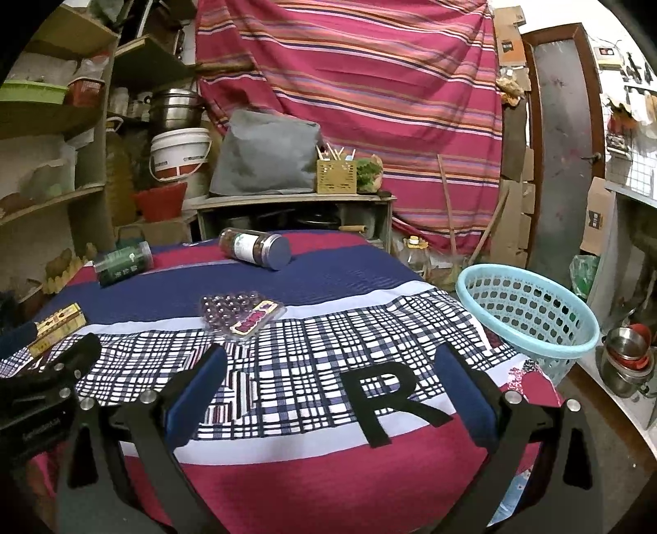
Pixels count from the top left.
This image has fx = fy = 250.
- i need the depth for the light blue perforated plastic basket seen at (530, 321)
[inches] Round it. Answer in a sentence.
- The light blue perforated plastic basket seen at (530, 321) sits 14 in from the camera.
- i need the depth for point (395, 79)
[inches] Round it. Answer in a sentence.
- Point (395, 79) sits 41 in from the camera.
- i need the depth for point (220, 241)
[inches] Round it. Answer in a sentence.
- Point (220, 241) sits 18 in from the camera.
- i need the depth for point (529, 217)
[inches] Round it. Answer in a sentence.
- Point (529, 217) sits 51 in from the camera.
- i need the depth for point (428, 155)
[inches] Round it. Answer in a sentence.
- Point (428, 155) sits 51 in from the camera.
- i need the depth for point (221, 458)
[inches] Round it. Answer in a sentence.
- Point (221, 458) sits 5 in from the camera.
